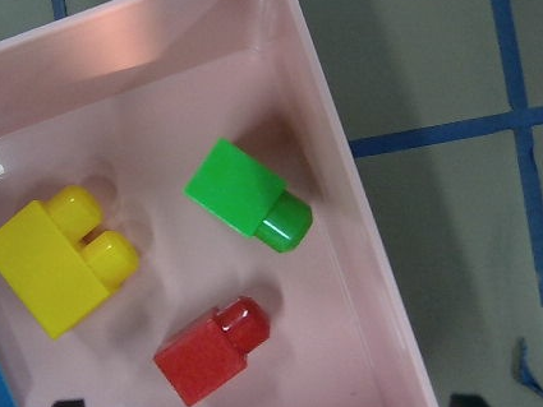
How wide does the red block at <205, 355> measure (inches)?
1.3 inches.
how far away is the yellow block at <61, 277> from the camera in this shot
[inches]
11.8 inches.
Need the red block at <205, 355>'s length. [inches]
2.3 inches.
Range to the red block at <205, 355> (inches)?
11.8 inches.
